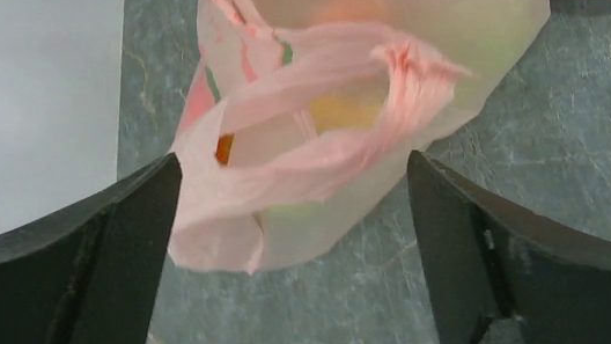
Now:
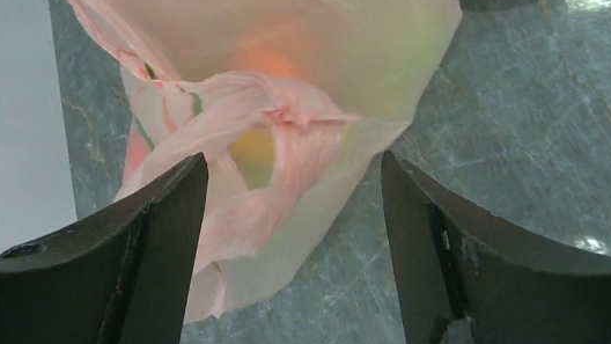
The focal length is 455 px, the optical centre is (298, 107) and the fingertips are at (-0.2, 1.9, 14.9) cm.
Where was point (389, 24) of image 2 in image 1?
[482, 8]
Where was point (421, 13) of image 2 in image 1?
[514, 2]
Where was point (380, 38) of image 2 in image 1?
[470, 21]
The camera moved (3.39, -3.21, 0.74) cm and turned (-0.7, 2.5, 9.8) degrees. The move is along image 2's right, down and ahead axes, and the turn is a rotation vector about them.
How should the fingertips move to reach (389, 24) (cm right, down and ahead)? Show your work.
Match in image 1: (482, 8)
Lens distortion: small
Without the rotation = (482, 8) rotated by (0.7, -2.5, -9.8) degrees = (440, -24)
Parallax in x = 440 − 389 = 51 px
Pixels from centre = 440 − 298 = 142 px
Depth = (focal length × move right − pixels from centre × move ahead) / parallax = (455 × 3.39 − 142 × 0.74) / 51 = (1542.45 − 105.08) / 51 = 1437.37 / 51 = 28.2 cm
Right of the camera = (x − centre x) × depth / focal length = (389 − 298) × 28.2 / 455 = 5.6 cm
Down from the camera = (y − centre y) × depth / focal length = (24 − 107) × 28.2 / 455 = -5.1 cm
From the fingertips = (right, down, depth) − fingertips = (5.6, -5.1, 28.2) − (-0.2, 1.9, 14.9) = (5.8, -7.0, 13.3) cm
Would the fingertips close on that exact spot? no
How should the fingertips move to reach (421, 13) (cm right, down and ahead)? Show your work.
Match in image 1: (514, 2)
Lens distortion: small
Without the rotation = (514, 2) rotated by (0.7, -2.5, -9.8) degrees = (470, -35)
Parallax in x = 470 − 421 = 49 px
Pixels from centre = 470 − 298 = 172 px
Depth = (focal length × move right − pixels from centre × move ahead) / parallax = (455 × 3.39 − 172 × 0.74) / 49 = (1542.45 − 127.28) / 49 = 1415.17 / 49 = 28.9 cm
Right of the camera = (x − centre x) × depth / focal length = (421 − 298) × 28.9 / 455 = 7.8 cm
Down from the camera = (y − centre y) × depth / focal length = (13 − 107) × 28.9 / 455 = -6.0 cm
From the fingertips = (right, down, depth) − fingertips = (7.8, -6.0, 28.9) − (-0.2, 1.9, 14.9) = (8.0, -7.9, 14.0) cm
Would the fingertips close on that exact spot? no
